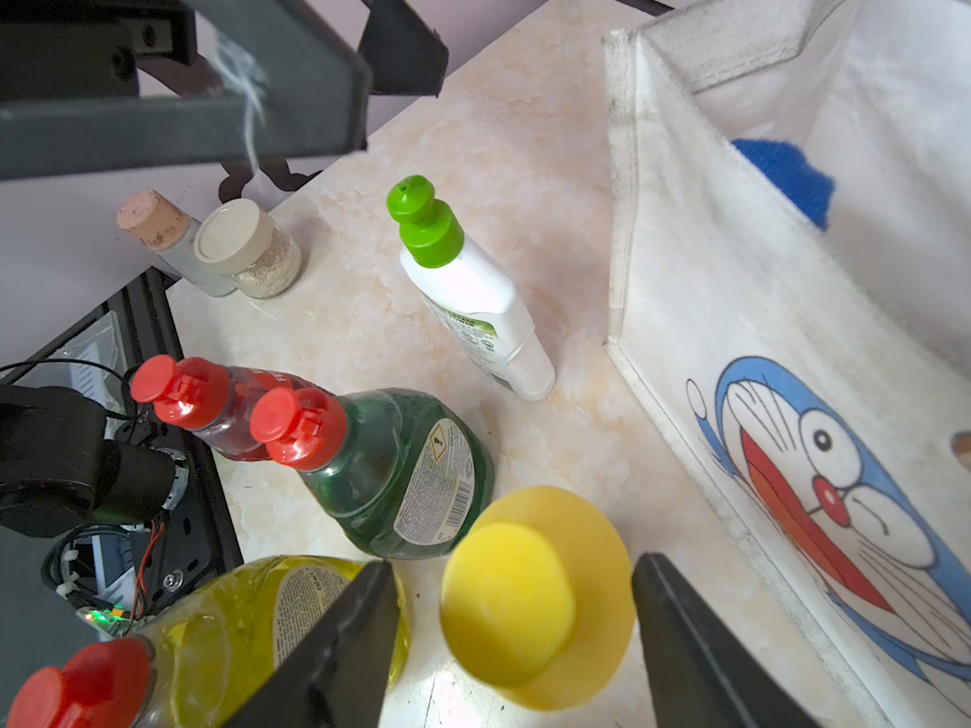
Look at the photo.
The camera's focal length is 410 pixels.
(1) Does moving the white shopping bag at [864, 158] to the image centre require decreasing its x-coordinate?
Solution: Yes
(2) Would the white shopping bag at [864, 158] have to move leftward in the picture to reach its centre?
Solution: Yes
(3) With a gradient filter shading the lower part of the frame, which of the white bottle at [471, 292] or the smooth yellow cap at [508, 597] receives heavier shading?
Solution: The smooth yellow cap
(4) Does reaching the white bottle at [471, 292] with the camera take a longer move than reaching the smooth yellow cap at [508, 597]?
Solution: Yes
